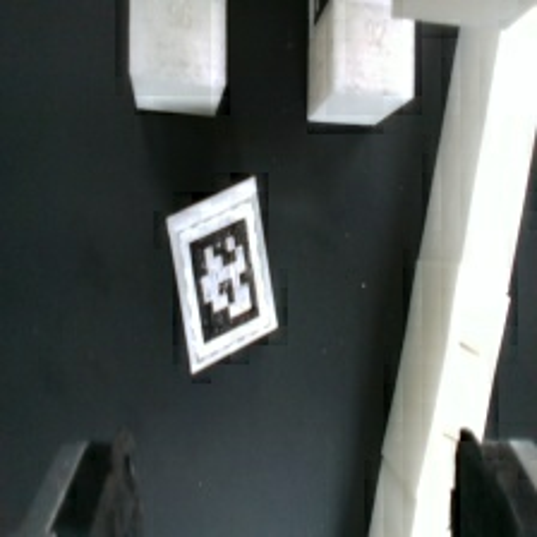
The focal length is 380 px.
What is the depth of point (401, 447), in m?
0.154
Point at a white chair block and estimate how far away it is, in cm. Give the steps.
Position in the image: (178, 61)
Edges: (130, 57), (224, 57)
Span in pixels = 224 - 130 = 94 px
True span ≈ 3.0 cm
Depth = focal length · true span / span in pixels = 380 · 3.0 / 94 = 12.1 cm
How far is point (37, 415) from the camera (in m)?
0.148
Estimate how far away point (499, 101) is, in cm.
14.2
